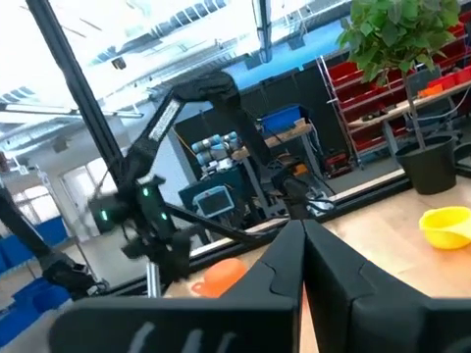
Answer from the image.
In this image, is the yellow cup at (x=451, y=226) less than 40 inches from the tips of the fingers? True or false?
true

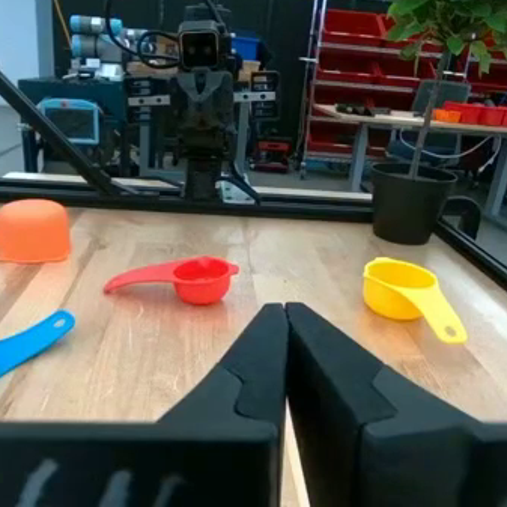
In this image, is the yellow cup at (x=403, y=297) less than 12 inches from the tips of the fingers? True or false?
false

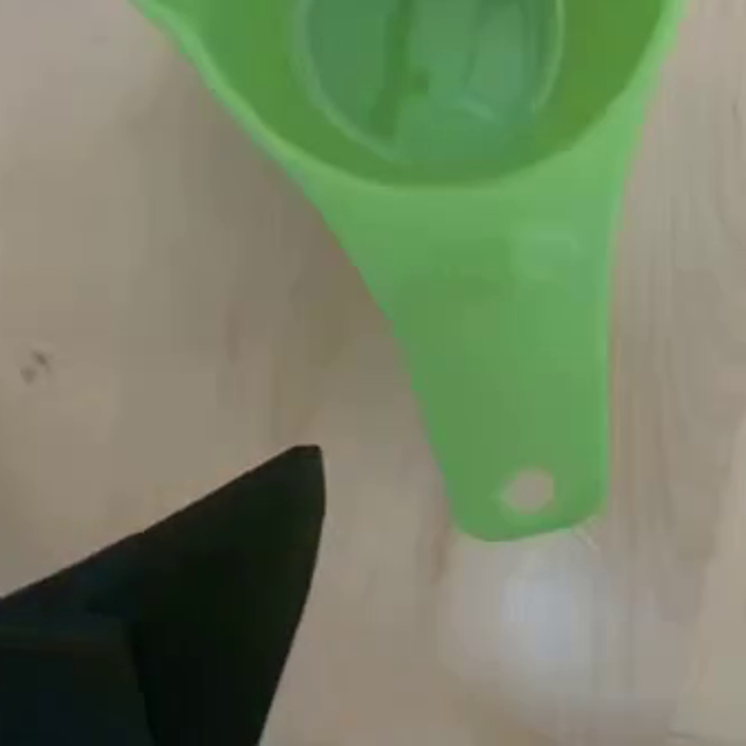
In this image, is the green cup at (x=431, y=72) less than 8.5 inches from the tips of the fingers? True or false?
true

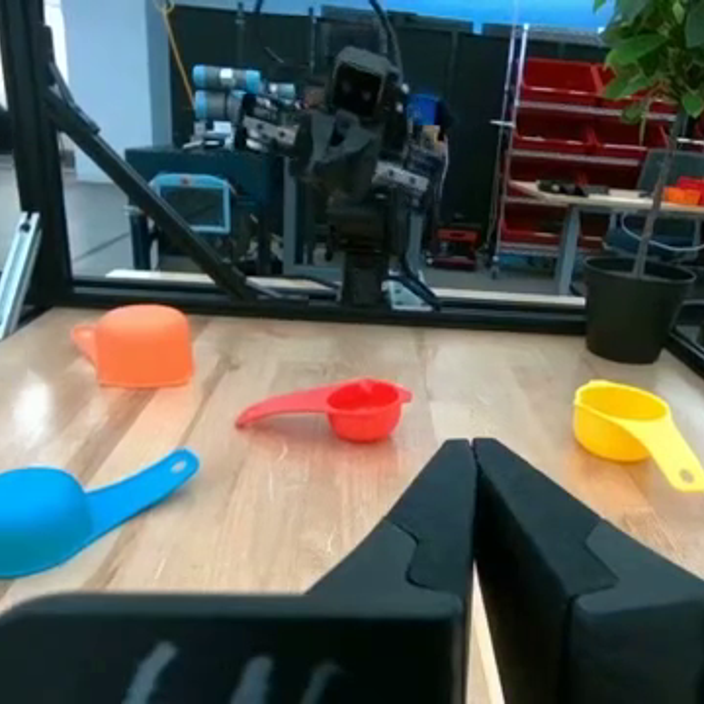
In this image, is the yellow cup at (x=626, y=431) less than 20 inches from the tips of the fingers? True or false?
true

